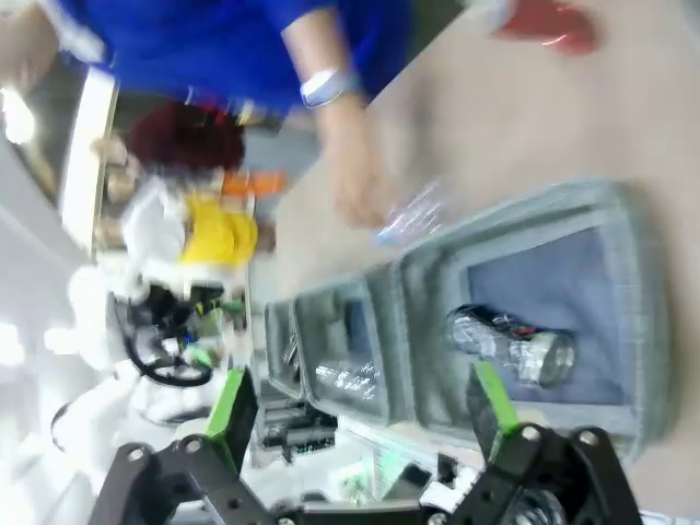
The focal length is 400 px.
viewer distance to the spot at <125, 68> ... 51.2 centimeters
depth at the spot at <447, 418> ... 44.2 centimeters
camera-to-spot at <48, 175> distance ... 390.1 centimeters
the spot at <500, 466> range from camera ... 8.0 centimeters
